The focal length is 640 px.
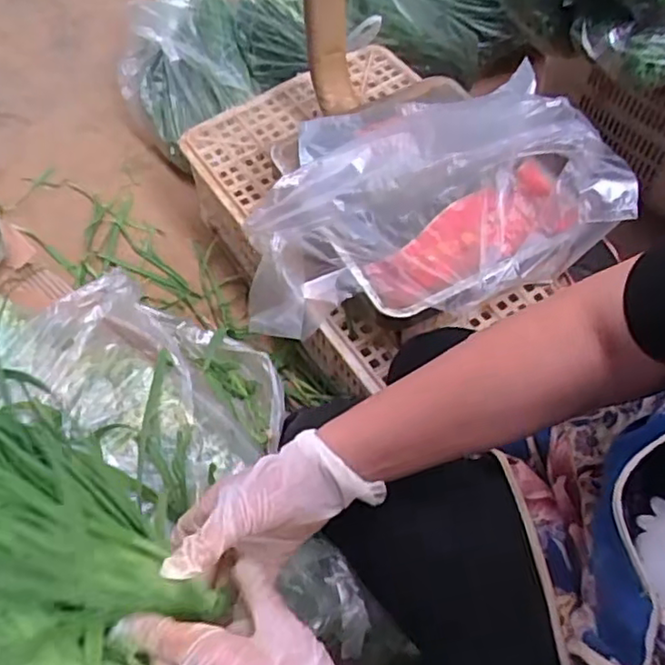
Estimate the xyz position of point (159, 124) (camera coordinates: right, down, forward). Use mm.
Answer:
(-327, -392, 1208)

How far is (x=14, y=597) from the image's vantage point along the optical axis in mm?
376

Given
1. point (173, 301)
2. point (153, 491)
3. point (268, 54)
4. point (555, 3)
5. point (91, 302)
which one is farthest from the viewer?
point (268, 54)

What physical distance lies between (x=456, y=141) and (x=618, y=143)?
1.791 ft

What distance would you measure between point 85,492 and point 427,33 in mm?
968

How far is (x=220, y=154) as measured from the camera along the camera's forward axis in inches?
39.08

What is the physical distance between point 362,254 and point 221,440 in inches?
11.94

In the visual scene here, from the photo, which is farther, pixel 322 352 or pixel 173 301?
pixel 173 301

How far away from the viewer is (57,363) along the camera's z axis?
1.879 ft

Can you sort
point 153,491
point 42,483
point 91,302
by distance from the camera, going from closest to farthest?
point 42,483 < point 153,491 < point 91,302

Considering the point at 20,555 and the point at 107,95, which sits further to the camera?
the point at 107,95

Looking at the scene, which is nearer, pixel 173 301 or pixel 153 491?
pixel 153 491

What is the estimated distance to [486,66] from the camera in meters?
1.220

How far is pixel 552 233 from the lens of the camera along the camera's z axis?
29.67 inches

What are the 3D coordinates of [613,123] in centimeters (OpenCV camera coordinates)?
(45.9, -34.2, 104.5)

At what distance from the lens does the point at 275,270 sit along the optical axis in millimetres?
671

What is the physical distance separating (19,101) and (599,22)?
1.109m

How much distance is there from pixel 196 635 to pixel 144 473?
18.4 centimetres

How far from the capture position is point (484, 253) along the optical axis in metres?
0.756

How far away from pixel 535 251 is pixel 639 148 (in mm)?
421

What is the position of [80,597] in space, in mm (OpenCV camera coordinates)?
(-152, 160, 387)

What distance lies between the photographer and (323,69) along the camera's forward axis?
0.927 meters

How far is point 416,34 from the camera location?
3.596 ft
